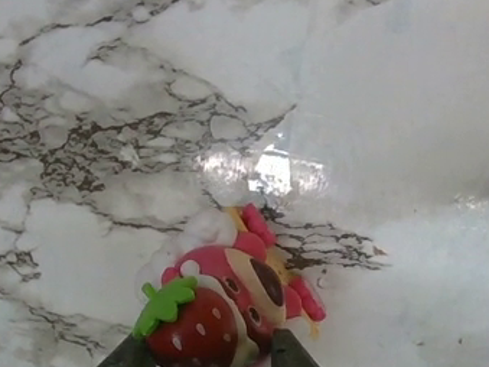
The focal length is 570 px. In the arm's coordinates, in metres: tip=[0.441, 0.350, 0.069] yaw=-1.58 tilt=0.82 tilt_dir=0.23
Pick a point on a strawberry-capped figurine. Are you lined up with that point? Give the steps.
Strawberry-capped figurine: at (218, 286)
Going straight down, the gripper lands at: (212, 342)
Error right in the image ≈ 0.003 m
Error up in the image ≈ 0.015 m
Image right, in the arm's axes = (cos(yaw), sin(yaw)) = (cos(-1.58), sin(-1.58)) = (-0.009, -1.000)
Image up, in the arm's axes = (-sin(yaw), cos(yaw)) = (1.000, -0.009)
Move = error right · image right + error up · image up = 0.003 · (-0.009, -1.000) + 0.015 · (1.000, -0.009) = (0.015, -0.003) m
New position = tip + move = (0.441, 0.350) + (0.015, -0.003) = (0.456, 0.347) m
Distance to move = √(0.015² + (-0.003)²) = 0.015 m
Lined up (within 0.02 m)? 0.015 < 0.02, so yes
